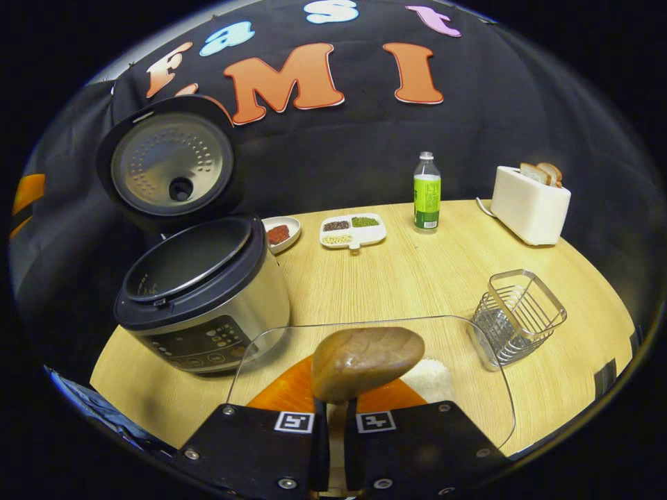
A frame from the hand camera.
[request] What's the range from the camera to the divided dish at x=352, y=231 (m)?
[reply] about 0.542 m
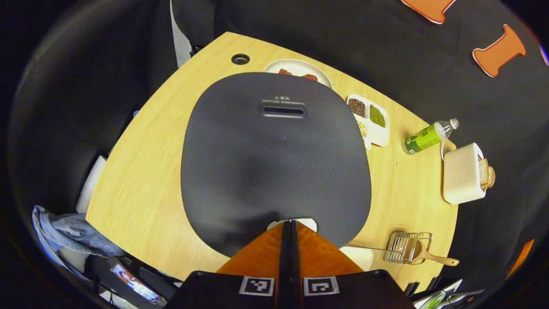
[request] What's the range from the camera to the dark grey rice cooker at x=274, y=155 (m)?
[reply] about 0.183 m
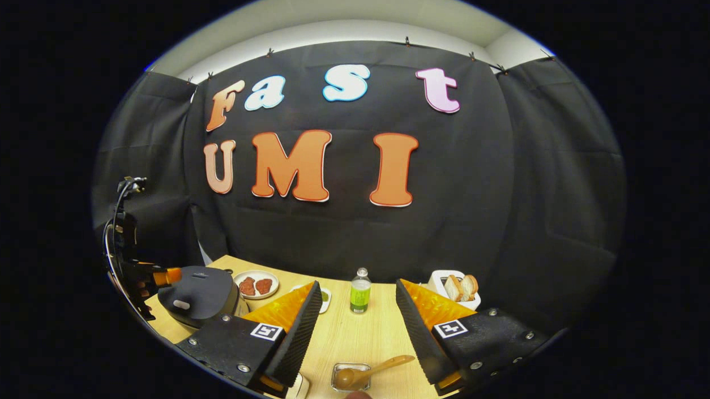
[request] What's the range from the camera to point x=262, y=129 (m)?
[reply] about 0.693 m
